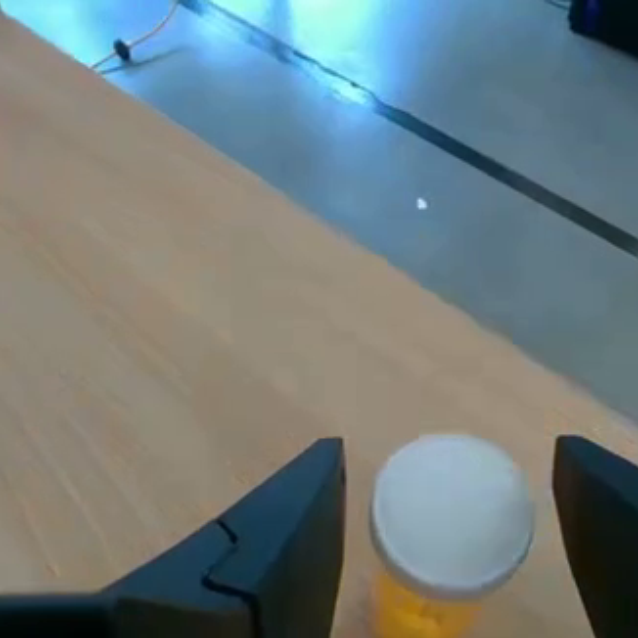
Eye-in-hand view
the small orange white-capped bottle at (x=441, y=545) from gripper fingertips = 2 cm
